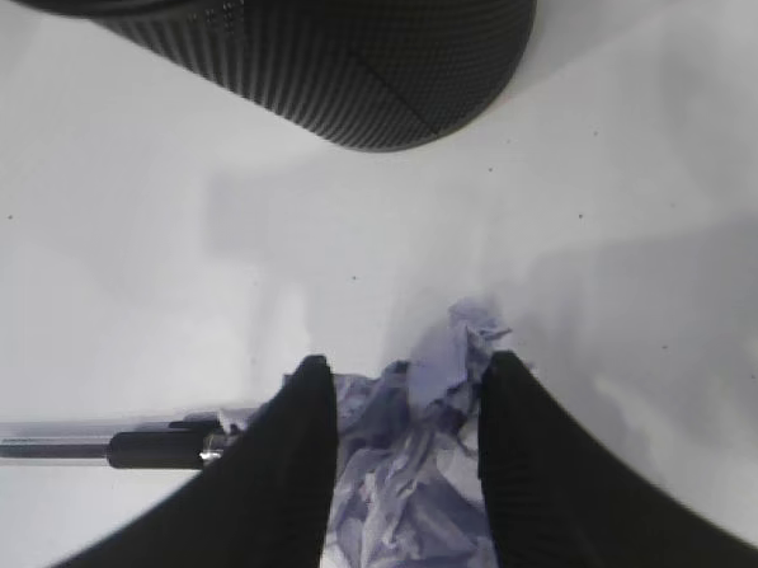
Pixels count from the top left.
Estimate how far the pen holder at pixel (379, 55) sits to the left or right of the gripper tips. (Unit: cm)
Left by 0.4 cm.
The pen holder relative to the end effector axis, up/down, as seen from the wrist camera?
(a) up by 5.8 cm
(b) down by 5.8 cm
a
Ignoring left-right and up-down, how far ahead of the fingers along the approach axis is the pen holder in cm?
1.0 cm.
